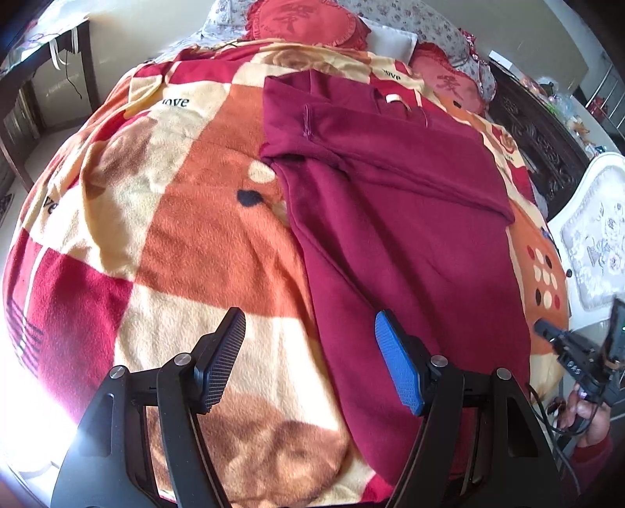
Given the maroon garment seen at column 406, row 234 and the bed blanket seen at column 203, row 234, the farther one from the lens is the maroon garment.
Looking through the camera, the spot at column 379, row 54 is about 22 inches away.
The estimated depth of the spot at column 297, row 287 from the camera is 8 inches.
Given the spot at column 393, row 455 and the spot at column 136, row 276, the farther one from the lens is the spot at column 136, row 276.
